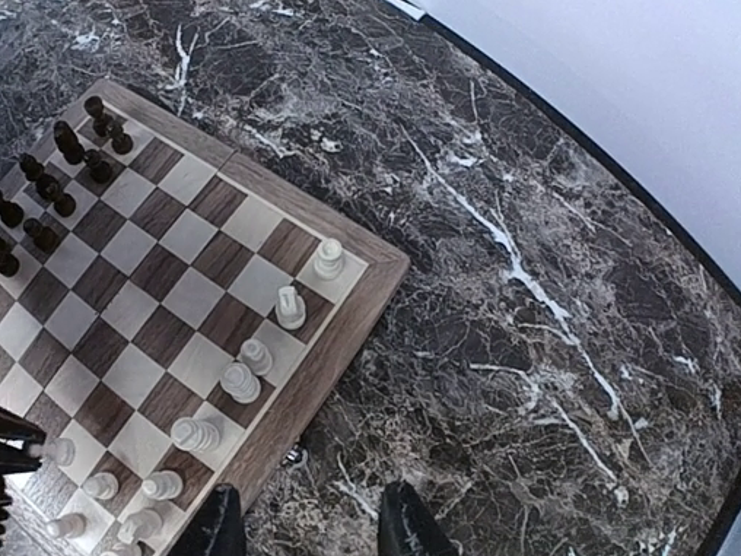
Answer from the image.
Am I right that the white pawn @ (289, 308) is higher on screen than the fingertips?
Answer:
yes
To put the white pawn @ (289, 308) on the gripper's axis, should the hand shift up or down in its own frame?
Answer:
down
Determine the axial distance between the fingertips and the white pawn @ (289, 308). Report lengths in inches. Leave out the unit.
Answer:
7.2
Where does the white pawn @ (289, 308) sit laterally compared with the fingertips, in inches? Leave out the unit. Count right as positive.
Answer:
-0.5
